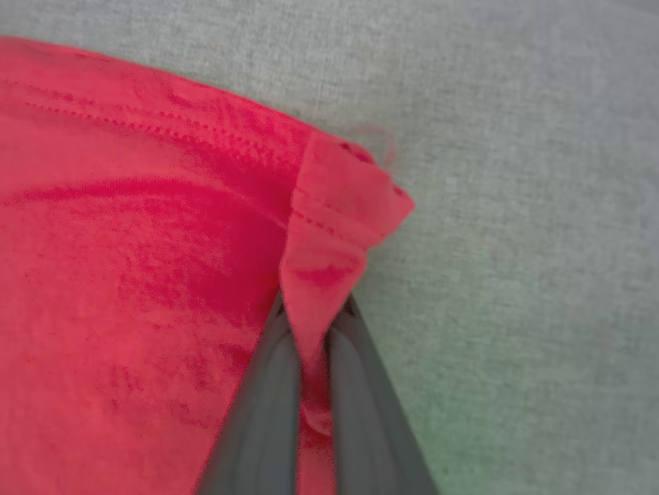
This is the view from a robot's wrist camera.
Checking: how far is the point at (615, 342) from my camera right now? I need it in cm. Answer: 10.8 centimeters
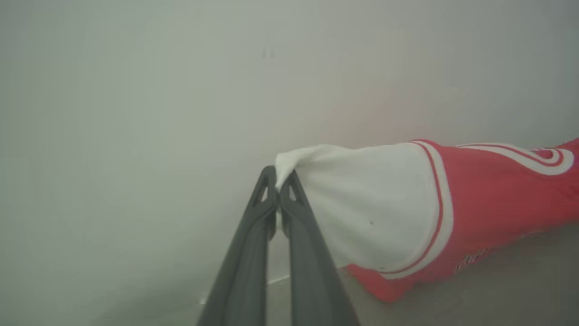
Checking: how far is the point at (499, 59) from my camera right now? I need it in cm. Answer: 34.8 centimeters
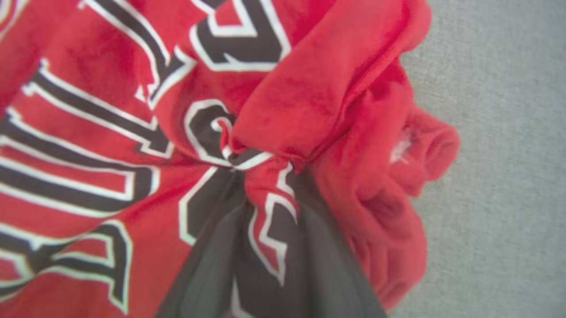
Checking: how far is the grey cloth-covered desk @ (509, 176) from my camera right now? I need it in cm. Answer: 9.1 centimeters
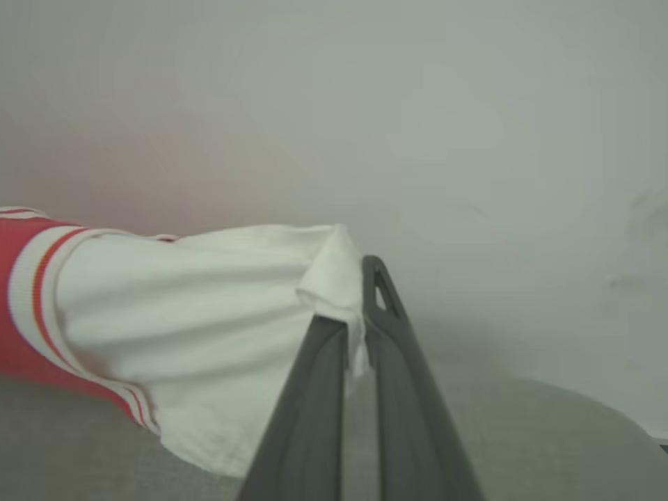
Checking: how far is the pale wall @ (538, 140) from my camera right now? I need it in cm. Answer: 27.9 centimeters
